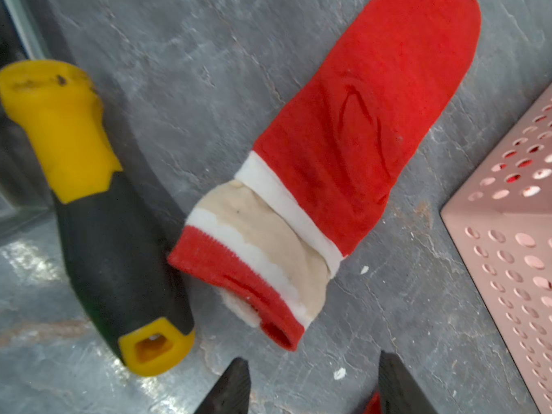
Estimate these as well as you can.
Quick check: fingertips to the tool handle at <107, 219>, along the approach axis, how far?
0.021 m
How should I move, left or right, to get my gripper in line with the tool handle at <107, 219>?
left
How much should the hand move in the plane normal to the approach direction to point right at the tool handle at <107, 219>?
left: 0.070 m and up: 0.046 m
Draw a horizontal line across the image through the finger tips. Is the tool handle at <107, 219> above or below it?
above
